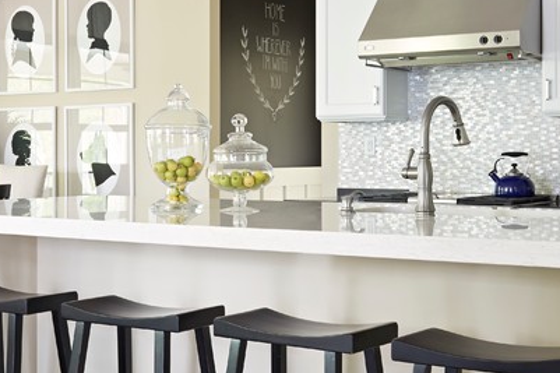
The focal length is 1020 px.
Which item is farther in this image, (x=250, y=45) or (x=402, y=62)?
(x=250, y=45)

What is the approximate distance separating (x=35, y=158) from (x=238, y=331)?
524 cm

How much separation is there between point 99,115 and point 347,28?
228 centimetres

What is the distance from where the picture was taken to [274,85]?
821 centimetres

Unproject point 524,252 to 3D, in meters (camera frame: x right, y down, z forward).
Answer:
(0.55, 0.15, 2.30)

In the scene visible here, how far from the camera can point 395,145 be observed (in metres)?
5.93

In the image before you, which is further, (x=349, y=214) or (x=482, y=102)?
(x=482, y=102)

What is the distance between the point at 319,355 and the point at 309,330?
48 cm

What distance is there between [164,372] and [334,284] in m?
0.59

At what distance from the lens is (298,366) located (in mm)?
3167

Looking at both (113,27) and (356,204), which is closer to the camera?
(356,204)

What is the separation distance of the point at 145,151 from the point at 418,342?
16.0ft

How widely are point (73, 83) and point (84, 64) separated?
6.6 inches

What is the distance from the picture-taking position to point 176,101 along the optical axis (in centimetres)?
357

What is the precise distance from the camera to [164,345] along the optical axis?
110 inches

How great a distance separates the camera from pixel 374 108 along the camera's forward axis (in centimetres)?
565

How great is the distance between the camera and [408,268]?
116 inches

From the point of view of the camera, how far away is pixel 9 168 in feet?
22.4

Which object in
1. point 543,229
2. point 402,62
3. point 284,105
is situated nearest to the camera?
point 543,229

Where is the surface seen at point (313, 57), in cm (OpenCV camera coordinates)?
(29, -113, 892)

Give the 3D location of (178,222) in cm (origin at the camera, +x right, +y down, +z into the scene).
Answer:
(-29, 10, 293)

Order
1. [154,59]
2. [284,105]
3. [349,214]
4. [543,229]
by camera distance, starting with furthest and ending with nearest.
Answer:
[284,105], [154,59], [349,214], [543,229]

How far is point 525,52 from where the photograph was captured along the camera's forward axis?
498 centimetres
